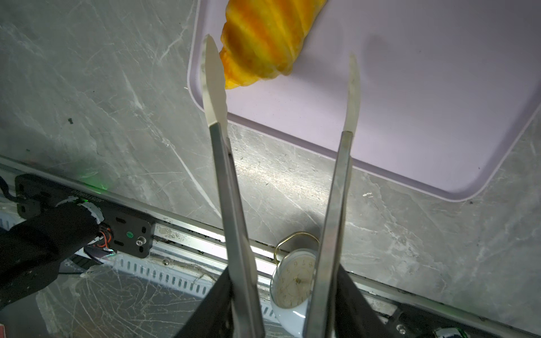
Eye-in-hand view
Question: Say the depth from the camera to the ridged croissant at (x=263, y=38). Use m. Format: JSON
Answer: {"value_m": 0.168}

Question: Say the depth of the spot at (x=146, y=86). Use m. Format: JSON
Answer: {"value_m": 0.235}

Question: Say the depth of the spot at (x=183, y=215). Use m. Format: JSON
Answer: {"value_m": 0.287}

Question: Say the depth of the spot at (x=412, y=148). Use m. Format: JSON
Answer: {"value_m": 0.238}

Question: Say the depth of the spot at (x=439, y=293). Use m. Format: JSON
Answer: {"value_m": 0.306}

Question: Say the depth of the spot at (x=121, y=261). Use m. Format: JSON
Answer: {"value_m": 0.311}

